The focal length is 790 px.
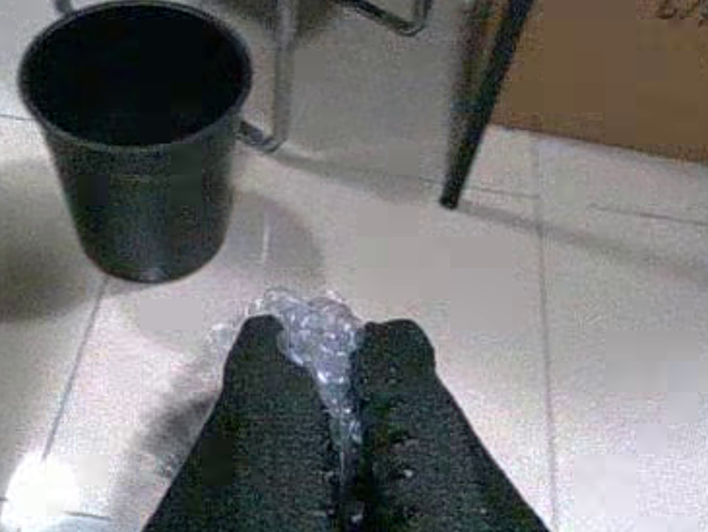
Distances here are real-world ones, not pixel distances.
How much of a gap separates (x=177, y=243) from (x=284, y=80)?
0.271 m

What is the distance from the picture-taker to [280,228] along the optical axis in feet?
3.459

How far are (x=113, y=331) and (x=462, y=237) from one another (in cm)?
48.0

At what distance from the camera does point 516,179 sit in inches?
45.80

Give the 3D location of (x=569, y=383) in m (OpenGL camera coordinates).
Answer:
(0.258, -0.143, -0.977)

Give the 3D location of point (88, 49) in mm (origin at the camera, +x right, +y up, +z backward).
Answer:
(-317, 258, -908)

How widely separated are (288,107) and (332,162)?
105mm

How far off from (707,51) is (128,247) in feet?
2.576

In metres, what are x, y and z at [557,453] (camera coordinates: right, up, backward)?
(0.232, -0.217, -0.925)

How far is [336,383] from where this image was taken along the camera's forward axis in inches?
3.28

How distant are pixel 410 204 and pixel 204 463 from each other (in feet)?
3.445

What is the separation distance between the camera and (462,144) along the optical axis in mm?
1037

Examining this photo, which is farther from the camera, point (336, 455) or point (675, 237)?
point (675, 237)

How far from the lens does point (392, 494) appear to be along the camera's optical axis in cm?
6.5

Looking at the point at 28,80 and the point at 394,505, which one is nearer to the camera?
the point at 394,505

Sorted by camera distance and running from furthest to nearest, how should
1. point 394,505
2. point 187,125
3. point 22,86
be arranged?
point 187,125, point 22,86, point 394,505

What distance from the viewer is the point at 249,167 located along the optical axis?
111.1 centimetres

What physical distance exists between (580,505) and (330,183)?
525 mm

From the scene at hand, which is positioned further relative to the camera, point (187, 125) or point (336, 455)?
point (187, 125)

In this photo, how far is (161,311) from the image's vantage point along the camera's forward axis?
949 mm

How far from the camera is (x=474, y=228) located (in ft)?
3.606

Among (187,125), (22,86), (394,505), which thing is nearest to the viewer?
(394,505)

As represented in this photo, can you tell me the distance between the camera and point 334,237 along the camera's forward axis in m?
1.055
